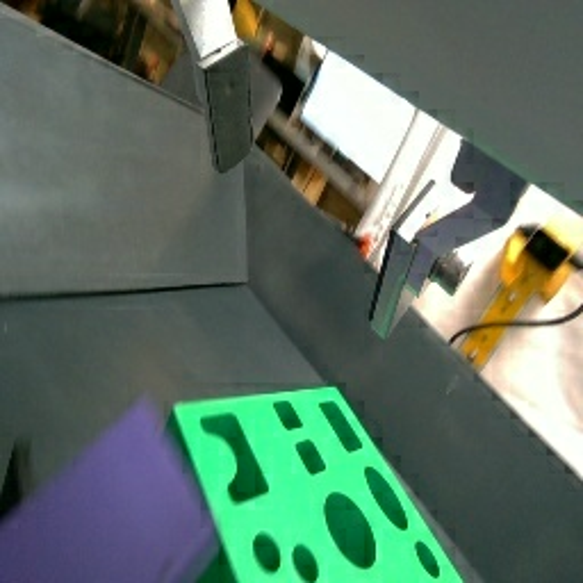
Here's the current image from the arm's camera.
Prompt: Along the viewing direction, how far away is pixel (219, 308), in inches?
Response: about 20.3in

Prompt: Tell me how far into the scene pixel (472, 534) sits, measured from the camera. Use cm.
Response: about 45.0cm

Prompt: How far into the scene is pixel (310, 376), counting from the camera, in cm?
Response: about 53.5cm

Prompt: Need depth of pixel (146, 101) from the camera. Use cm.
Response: about 46.9cm

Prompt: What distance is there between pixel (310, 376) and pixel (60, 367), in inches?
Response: about 13.1in

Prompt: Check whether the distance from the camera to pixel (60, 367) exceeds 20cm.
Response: yes

